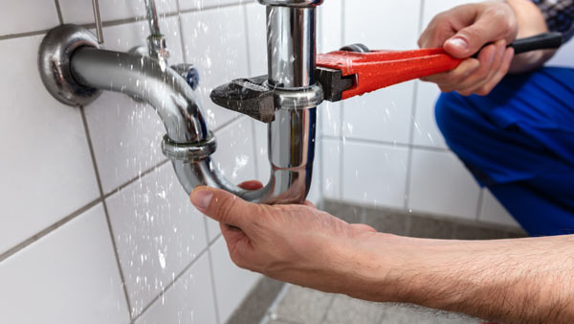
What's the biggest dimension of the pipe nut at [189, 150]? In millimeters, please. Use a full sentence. The span of the pipe nut at [189, 150] along its longest direction is 41 mm.
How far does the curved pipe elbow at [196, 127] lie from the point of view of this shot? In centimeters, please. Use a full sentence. Along the camera's viewing axis, the curved pipe elbow at [196, 127] is 41.0 cm out.
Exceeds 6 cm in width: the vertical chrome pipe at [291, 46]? no
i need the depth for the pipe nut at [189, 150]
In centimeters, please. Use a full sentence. Looking through the camera, the pipe nut at [189, 150] is about 41.4 cm away.
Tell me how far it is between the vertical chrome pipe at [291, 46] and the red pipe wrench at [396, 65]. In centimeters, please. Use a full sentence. The vertical chrome pipe at [291, 46] and the red pipe wrench at [396, 65] are 11.3 cm apart.
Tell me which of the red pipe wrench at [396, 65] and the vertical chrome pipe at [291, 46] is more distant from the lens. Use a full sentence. Depth comparison of the red pipe wrench at [396, 65] and the vertical chrome pipe at [291, 46]: the farther is the red pipe wrench.
